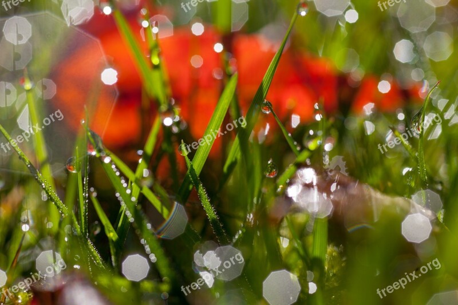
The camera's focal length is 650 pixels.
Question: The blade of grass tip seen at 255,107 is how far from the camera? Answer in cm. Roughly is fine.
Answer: 15 cm

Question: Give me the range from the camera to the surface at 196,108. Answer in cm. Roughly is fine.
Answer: 18 cm

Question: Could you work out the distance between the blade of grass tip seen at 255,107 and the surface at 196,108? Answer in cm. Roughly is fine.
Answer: 3 cm

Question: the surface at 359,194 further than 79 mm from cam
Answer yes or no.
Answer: Yes

